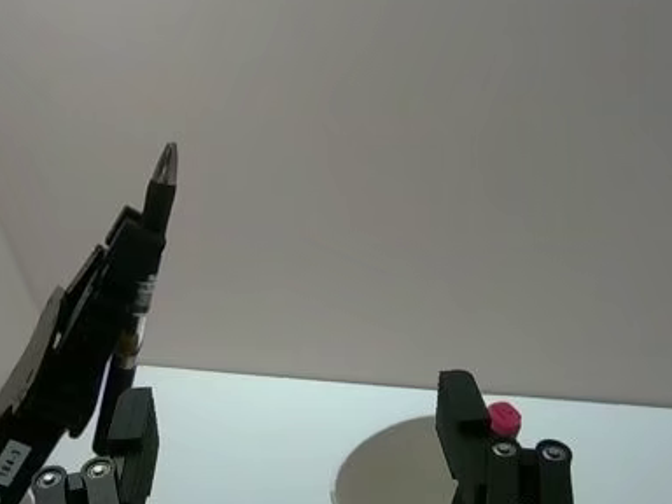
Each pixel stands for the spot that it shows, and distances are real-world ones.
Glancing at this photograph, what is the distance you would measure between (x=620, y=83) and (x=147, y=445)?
1.218 feet

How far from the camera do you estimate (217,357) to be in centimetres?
78.5

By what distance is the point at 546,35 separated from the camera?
0.427m

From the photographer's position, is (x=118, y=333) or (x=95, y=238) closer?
(x=118, y=333)

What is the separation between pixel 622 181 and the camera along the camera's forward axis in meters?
0.449

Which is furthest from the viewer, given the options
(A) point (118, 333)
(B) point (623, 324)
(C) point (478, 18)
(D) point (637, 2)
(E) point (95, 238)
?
(E) point (95, 238)

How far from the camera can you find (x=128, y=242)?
26.8 cm

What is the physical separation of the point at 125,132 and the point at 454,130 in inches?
13.88

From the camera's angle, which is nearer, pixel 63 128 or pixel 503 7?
pixel 503 7

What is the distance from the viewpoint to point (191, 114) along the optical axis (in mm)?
617

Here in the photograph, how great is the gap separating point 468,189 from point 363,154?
8.7 centimetres

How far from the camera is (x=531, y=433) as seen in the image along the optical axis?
0.540 metres

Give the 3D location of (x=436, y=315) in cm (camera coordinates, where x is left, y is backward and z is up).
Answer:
(-8.2, -58.6, -5.2)

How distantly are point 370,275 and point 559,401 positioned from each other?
0.178m

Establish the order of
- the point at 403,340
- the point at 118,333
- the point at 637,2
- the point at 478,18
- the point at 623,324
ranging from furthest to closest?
1. the point at 403,340
2. the point at 623,324
3. the point at 478,18
4. the point at 637,2
5. the point at 118,333

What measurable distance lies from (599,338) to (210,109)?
36.5cm

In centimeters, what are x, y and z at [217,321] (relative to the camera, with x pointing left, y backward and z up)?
(12.9, -75.0, -7.5)

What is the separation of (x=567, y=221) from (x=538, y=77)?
0.337ft

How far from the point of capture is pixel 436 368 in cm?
61.5

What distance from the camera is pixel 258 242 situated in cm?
65.6

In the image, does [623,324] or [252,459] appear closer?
[623,324]

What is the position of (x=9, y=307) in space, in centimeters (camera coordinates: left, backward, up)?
(44.3, -90.8, -7.5)

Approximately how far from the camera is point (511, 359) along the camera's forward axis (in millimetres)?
567
